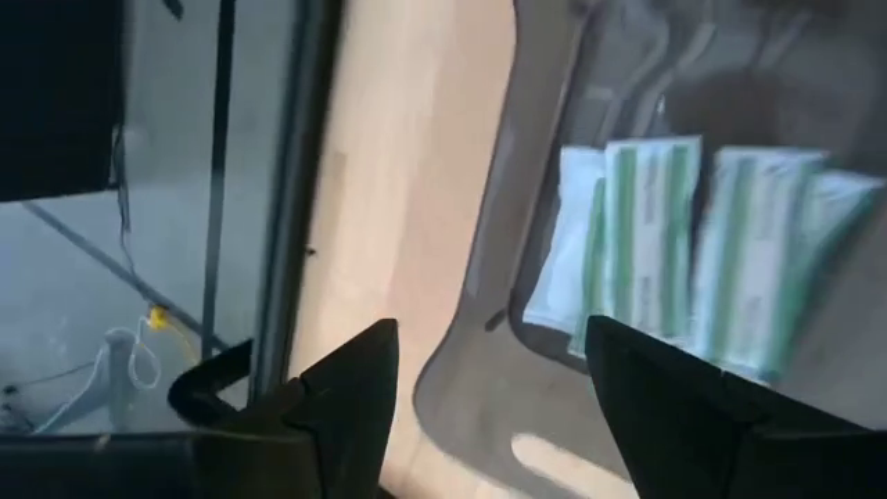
Once the photo is flipped left to right, which side of the frame holds the green-striped strip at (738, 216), left or right?
Answer: left
If the gripper needs to reach the green-striped strip, does it go left or right from the camera's viewpoint?
Answer: right
